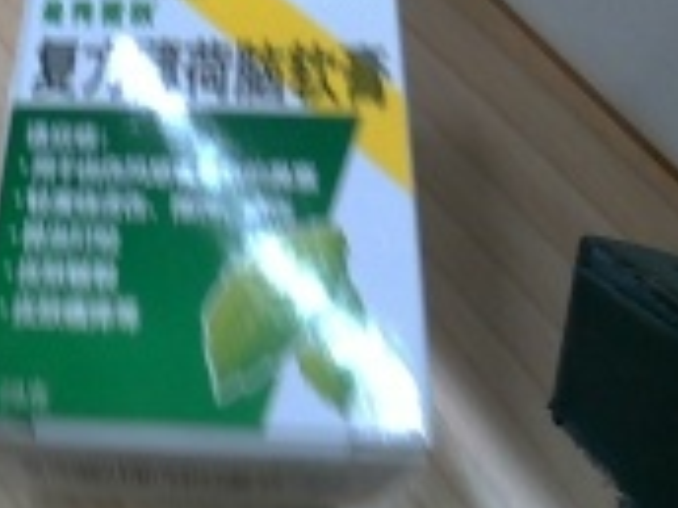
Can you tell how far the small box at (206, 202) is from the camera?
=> 9.3 cm.
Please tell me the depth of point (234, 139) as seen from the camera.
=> 9.6 cm.
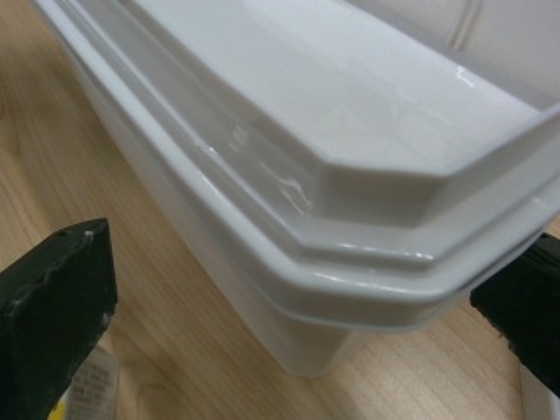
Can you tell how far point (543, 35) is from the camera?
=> 18.3 cm.
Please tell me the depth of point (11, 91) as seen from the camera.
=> 26.4 cm.
